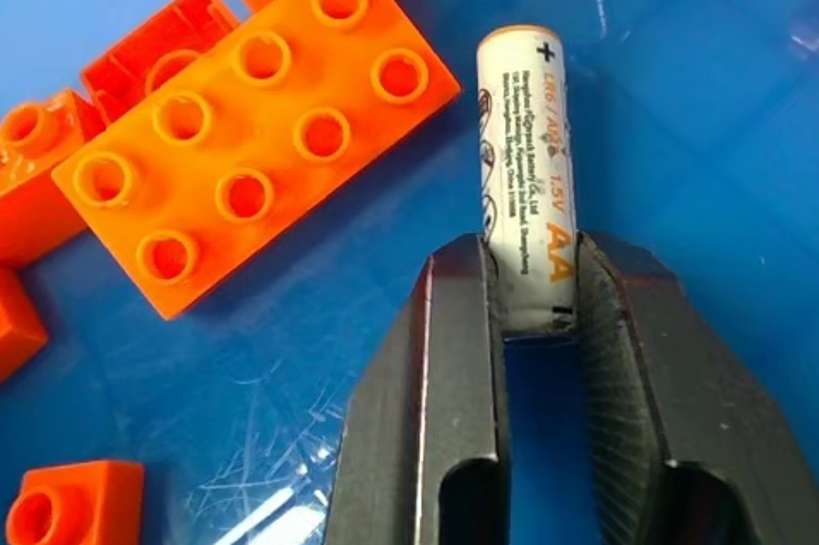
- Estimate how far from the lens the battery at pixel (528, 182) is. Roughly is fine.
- Estimated at 10 centimeters.
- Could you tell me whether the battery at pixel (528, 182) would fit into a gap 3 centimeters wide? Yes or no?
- Yes.
